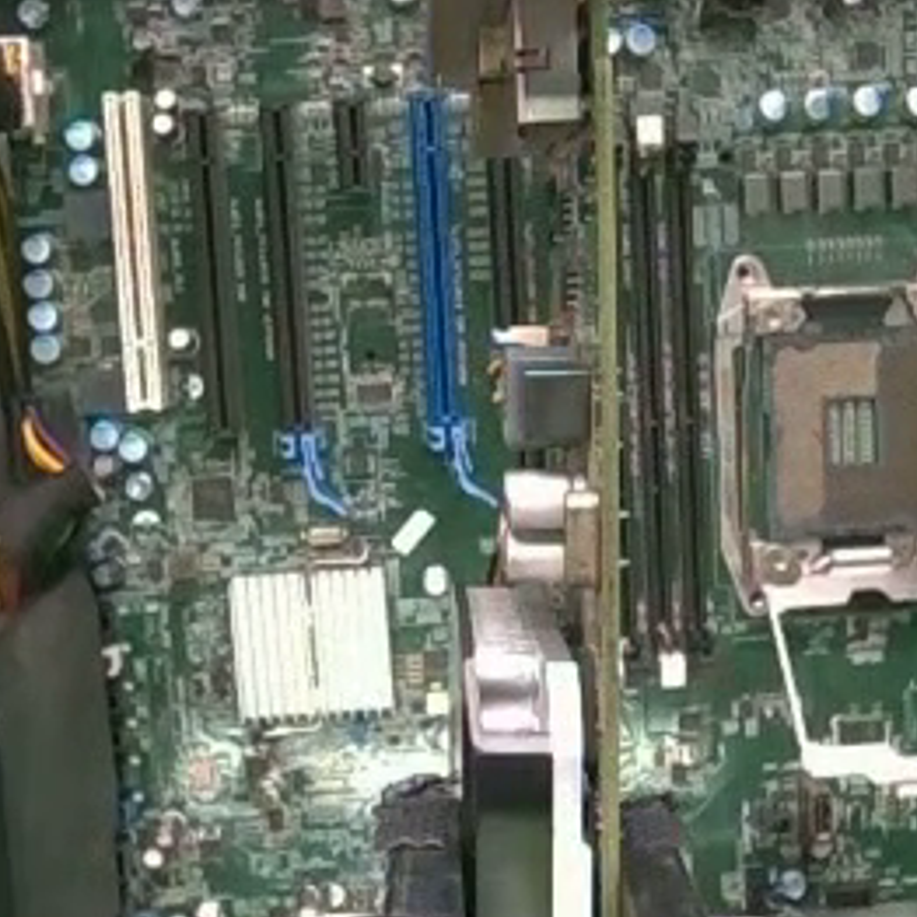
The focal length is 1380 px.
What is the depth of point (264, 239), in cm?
38.3
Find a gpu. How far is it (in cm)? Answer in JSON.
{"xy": [526, 764], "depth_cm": 12.9}
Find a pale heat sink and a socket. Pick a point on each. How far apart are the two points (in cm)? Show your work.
Pale heat sink: pixel (309, 638), depth: about 39.2 cm
Socket: pixel (848, 428), depth: about 39.3 cm
Difference in the image plane: about 16.5 cm
Depth difference = 39.3 - 39.2 = 0.1 cm
Straight-line distance = sqrt(difference in the image plane^2 + depth difference^2) = sqrt(16.5^2 + 0.1^2) = 16.5 cm
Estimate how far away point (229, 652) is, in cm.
39.5
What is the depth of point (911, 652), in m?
0.40
